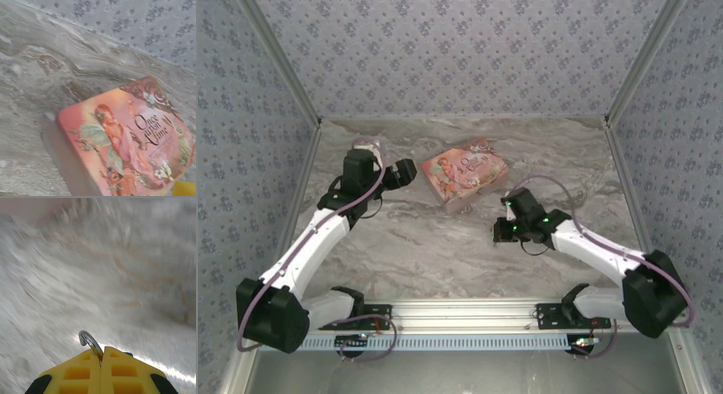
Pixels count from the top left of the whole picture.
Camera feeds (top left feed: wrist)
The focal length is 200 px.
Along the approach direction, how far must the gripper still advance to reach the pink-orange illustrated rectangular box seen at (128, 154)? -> 16.5 centimeters
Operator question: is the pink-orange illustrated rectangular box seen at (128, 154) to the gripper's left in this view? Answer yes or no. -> no
